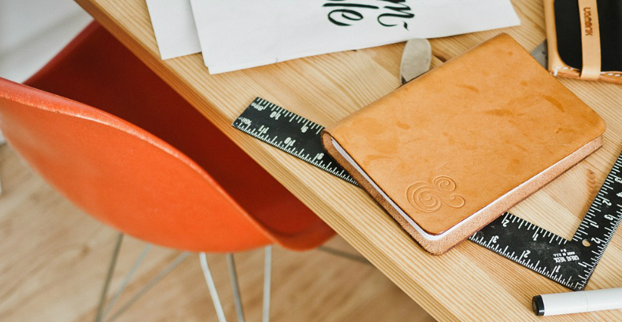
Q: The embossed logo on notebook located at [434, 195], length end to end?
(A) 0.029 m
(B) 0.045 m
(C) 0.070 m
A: B
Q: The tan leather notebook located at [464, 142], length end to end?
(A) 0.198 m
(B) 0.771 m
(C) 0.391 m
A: A
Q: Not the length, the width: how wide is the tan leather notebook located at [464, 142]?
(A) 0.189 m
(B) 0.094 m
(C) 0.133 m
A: C
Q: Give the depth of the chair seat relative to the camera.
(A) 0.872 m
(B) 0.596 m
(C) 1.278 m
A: A
